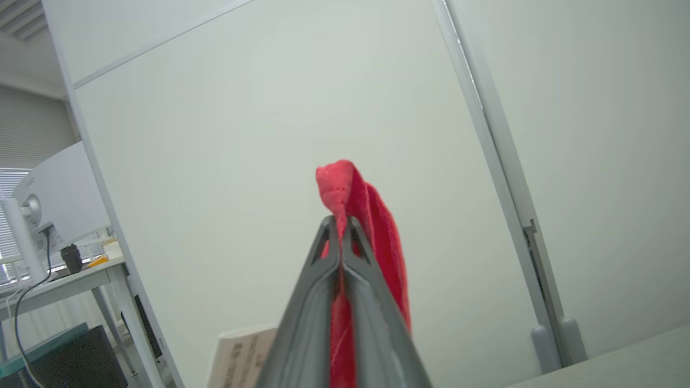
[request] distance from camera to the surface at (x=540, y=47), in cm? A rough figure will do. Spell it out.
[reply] Fifty-nine centimetres.
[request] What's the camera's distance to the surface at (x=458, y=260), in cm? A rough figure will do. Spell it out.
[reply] Sixty-four centimetres.
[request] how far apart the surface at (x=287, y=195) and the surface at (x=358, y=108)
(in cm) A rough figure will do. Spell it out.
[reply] Twenty-eight centimetres.
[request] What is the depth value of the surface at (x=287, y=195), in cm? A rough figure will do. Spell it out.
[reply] Sixty-six centimetres.
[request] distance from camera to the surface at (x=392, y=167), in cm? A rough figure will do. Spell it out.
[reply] Sixty-five centimetres.
